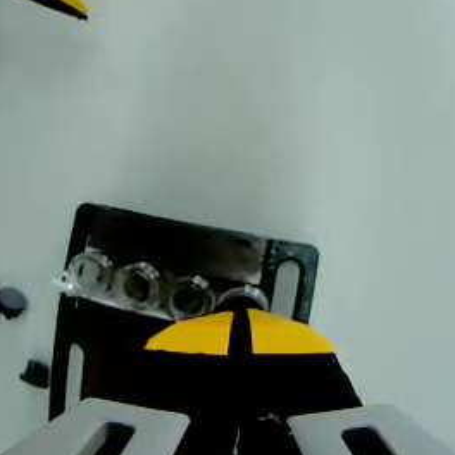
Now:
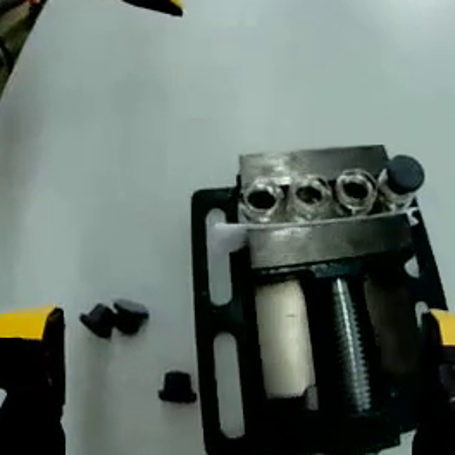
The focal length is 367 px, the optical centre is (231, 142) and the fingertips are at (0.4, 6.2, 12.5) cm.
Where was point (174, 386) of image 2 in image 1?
[33, 372]
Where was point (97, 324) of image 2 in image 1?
out of view
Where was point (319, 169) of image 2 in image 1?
[165, 256]
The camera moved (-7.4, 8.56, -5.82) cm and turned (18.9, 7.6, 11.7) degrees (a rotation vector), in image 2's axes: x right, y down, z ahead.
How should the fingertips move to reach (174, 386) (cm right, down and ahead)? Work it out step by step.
Same point in image 1: (33, 372)
Lens distortion: too large to triangulate
Estimated depth ≈ 14.9 cm
Right of the camera ≈ -2.8 cm
Down from the camera ≈ 11.9 cm
From the fingertips = (right, down, depth) - fingertips = (-2.8, 11.9, 14.9) - (0.4, 6.2, 12.5) = (-3.2, 5.7, 2.4) cm
Would closing now pinch that exact spot? no
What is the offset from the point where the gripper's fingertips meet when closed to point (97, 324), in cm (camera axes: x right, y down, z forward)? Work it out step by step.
Same point in image 1: out of view, so can't triangulate
Estimated depth ≈ 16.2 cm
Right of the camera ≈ -6.9 cm
Down from the camera ≈ 9.3 cm
From the fingertips = (right, down, depth) - fingertips = (-6.9, 9.3, 16.2) - (0.4, 6.2, 12.5) = (-7.3, 3.1, 3.7) cm
Would closing now pinch that exact spot? no
